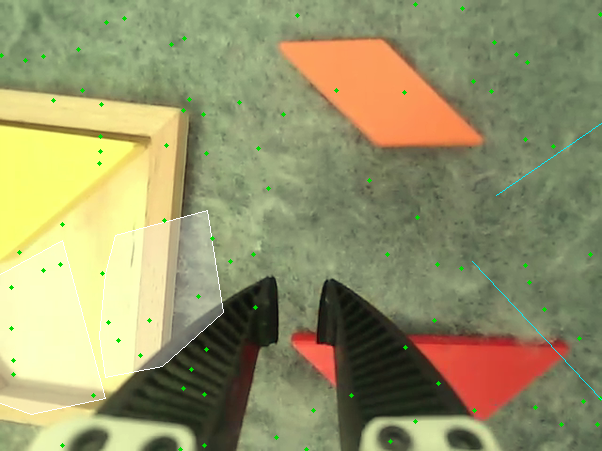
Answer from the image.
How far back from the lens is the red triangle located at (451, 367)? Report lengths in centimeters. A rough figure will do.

15 centimeters

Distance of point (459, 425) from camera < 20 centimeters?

yes

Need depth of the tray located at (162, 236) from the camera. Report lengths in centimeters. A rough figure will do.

16 centimeters

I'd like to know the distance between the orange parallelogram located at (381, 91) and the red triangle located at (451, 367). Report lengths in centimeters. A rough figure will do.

10 centimeters

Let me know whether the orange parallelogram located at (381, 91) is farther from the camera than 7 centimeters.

yes

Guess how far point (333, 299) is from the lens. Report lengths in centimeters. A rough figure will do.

12 centimeters

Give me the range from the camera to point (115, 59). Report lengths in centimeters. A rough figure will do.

16 centimeters

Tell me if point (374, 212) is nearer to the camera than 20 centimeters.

yes

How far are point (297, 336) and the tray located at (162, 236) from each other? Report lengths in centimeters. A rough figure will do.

6 centimeters

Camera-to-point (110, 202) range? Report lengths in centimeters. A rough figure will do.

16 centimeters

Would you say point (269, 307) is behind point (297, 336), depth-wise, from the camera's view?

no

